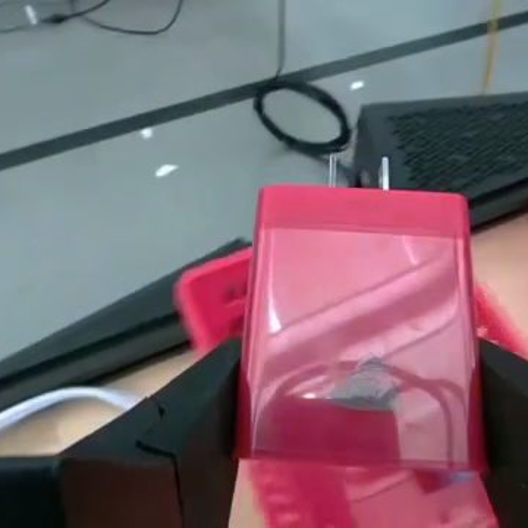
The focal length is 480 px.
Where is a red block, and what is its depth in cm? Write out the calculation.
Location: (360, 330)
Edges: (360, 466), (372, 190)
Apparent size = √((372 - 360)² + (466 - 190)²) = 276 px
Actual size ≈ 5.8 cm
Distance = focal length × actual size / apparent size = 480 × 5.8 / 276 = 10.1 cm
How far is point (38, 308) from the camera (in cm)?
118.0
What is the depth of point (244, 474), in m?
0.215
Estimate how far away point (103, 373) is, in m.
0.222
